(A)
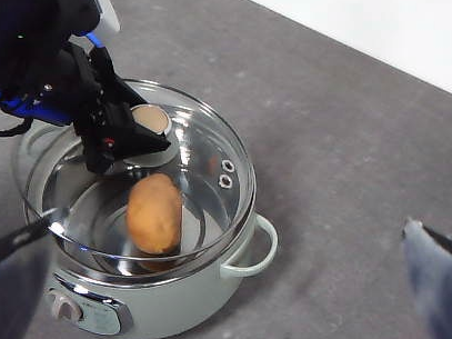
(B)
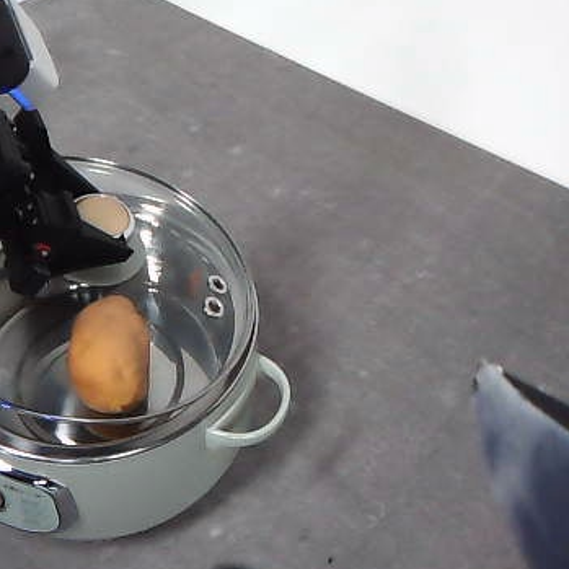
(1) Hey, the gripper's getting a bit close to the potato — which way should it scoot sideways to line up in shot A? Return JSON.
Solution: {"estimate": "left"}
